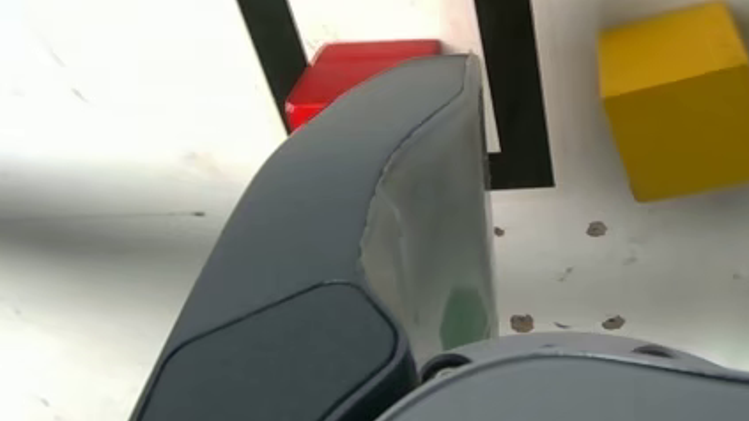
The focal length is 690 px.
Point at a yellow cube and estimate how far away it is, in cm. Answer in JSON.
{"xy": [680, 98], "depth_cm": 18.6}
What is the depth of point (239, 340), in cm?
7.1
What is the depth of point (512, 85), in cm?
23.6
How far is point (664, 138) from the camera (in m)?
0.193
